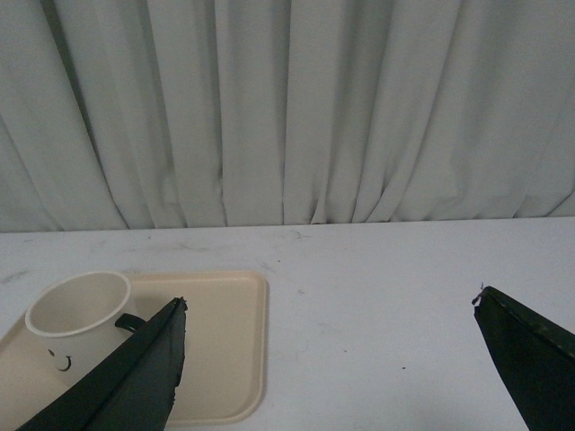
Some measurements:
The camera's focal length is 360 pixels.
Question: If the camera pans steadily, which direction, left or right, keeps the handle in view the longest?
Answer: left

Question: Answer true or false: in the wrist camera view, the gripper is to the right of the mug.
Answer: true

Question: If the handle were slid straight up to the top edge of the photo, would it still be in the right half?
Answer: no

